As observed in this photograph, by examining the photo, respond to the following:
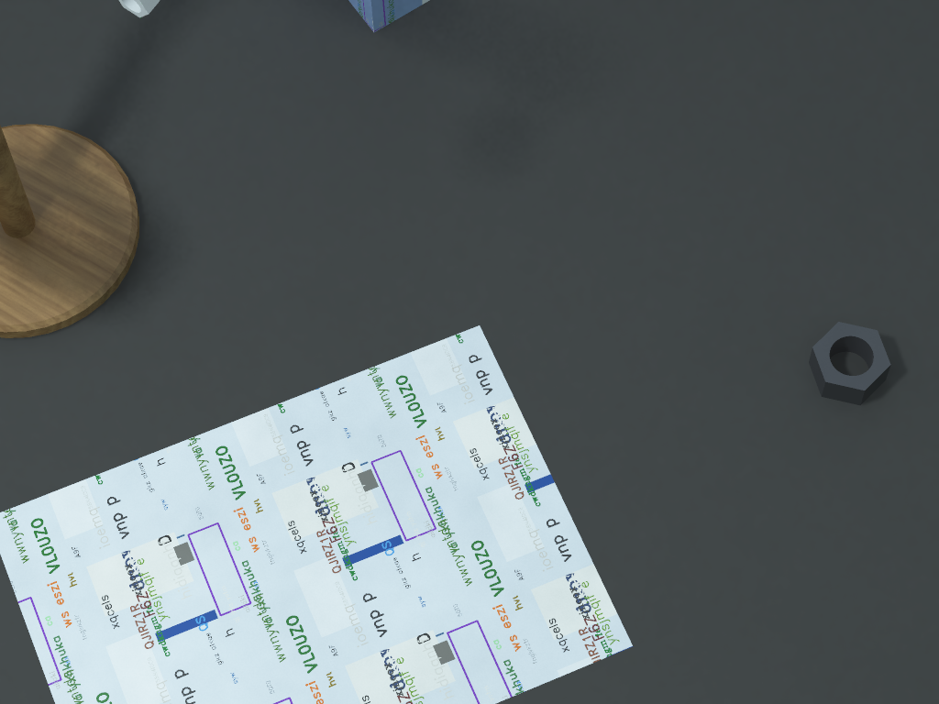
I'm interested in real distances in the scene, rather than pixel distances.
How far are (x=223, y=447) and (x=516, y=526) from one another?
17.1cm

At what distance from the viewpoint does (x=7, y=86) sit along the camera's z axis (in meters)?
1.487

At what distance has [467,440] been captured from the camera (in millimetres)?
1382

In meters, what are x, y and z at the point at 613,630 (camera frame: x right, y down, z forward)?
(0.078, 0.150, 1.333)

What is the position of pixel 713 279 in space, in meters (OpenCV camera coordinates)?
(0.141, -0.042, 1.423)

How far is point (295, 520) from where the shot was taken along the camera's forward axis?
1.363 m

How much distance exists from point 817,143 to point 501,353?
23.2cm

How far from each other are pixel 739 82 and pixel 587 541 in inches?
12.16

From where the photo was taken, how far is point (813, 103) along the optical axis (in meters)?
1.472

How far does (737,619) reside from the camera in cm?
133.4

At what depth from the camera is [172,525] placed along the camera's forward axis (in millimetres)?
1363

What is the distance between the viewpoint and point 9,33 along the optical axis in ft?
4.932

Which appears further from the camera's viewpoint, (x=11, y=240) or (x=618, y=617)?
(x=11, y=240)

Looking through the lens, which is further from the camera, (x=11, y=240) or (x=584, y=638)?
(x=11, y=240)

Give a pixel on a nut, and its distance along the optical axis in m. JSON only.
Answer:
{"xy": [856, 345], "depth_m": 1.391}

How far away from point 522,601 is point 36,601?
26.5cm

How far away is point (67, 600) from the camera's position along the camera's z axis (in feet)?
4.413
